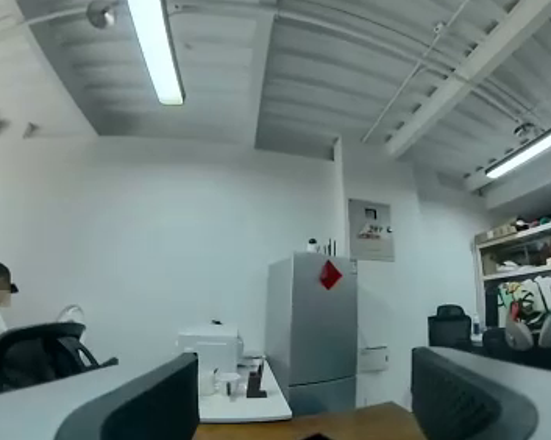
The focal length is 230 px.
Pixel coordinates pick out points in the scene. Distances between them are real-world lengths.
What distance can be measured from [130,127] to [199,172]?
100.6 centimetres

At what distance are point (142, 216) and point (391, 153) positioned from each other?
2.539m

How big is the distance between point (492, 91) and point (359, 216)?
1676 millimetres

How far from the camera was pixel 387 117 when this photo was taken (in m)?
2.031

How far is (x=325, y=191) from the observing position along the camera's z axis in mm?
2352

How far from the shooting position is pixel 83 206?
1974 millimetres

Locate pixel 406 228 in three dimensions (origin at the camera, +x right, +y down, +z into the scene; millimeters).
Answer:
(1293, 79, 2114)

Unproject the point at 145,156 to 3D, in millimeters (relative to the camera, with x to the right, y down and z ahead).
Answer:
(-1306, -637, 2219)

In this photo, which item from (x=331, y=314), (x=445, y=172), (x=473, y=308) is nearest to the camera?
(x=331, y=314)

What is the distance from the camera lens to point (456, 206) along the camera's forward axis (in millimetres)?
2570

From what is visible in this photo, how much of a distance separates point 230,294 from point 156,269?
0.664 metres

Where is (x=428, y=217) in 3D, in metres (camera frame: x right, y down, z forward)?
(1.791, -0.040, 2.431)

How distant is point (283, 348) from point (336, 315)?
1.330ft

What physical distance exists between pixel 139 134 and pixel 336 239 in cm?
229.8

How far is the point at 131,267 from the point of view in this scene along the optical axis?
6.142 ft

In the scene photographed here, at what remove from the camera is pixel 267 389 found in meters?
0.995

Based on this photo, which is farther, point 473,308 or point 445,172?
point 445,172

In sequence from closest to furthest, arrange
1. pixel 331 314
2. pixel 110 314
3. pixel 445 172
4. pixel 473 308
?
pixel 331 314
pixel 110 314
pixel 473 308
pixel 445 172

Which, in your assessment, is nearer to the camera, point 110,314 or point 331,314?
point 331,314

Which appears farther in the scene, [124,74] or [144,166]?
[144,166]

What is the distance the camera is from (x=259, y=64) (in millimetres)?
1480

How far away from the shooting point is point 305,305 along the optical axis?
4.586ft

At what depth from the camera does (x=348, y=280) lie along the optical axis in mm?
1544
